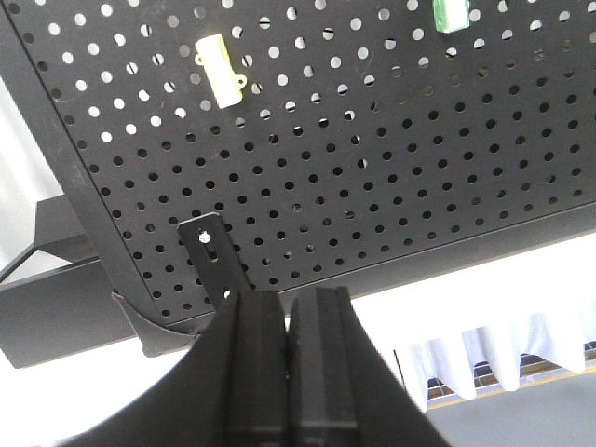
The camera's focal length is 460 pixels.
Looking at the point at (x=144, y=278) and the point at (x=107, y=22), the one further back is the point at (x=144, y=278).
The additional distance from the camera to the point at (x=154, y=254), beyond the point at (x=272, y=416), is 23.2 cm.
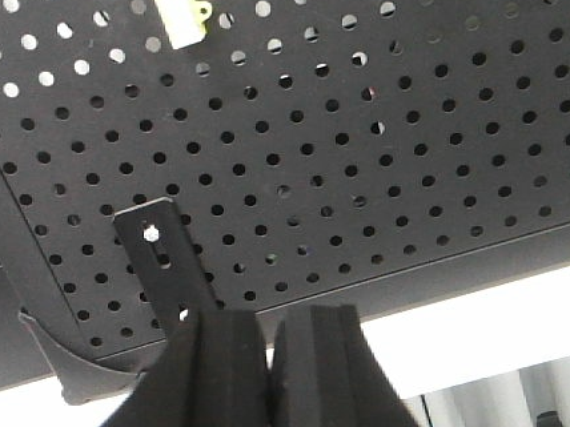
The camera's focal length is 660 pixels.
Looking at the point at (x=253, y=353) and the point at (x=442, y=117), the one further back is the point at (x=442, y=117).
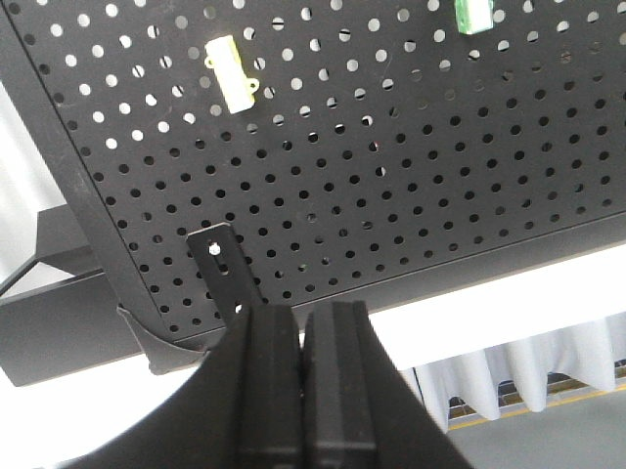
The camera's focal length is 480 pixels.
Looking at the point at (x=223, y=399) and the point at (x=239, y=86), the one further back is the point at (x=239, y=86).
